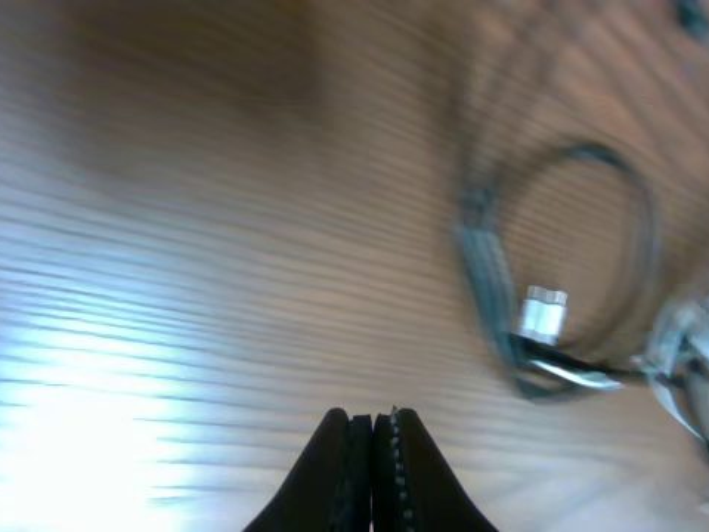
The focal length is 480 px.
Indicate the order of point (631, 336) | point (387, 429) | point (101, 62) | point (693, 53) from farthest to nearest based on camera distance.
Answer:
1. point (631, 336)
2. point (693, 53)
3. point (101, 62)
4. point (387, 429)

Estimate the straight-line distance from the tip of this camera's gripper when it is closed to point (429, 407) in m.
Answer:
0.126

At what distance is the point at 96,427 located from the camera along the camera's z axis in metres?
0.152

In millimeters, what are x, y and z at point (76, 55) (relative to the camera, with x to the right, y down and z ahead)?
(-68, -51, 119)

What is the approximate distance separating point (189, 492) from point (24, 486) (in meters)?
0.051

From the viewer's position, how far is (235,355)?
0.164 metres

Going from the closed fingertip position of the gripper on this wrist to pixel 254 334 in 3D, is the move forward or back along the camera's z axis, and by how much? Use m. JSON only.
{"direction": "forward", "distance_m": 0.070}

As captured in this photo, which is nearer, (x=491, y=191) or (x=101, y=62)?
(x=101, y=62)

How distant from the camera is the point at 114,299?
142 millimetres

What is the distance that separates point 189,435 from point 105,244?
73 millimetres

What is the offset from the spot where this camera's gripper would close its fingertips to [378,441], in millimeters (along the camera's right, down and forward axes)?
(2, -3, -11)

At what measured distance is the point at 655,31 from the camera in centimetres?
19.9

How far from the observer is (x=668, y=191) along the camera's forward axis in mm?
239

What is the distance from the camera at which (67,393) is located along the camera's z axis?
144mm

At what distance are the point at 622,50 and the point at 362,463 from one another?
0.201 m

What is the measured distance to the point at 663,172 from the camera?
232 millimetres

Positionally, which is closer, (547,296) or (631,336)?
(547,296)

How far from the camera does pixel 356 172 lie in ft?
0.528

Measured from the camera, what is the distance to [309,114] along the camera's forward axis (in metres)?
0.148

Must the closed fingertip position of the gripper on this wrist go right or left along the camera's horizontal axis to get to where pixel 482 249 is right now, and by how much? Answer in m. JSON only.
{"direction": "right", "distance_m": 0.050}

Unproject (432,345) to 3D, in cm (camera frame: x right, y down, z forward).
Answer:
(3.3, 3.3, 20.2)

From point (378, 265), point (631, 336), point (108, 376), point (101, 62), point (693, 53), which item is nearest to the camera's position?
point (101, 62)

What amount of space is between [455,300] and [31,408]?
15.0 centimetres

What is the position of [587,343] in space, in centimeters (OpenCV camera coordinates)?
(12.5, 4.2, 25.1)

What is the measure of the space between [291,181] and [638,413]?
282 millimetres

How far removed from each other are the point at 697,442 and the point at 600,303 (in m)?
0.215

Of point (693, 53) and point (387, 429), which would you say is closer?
point (387, 429)
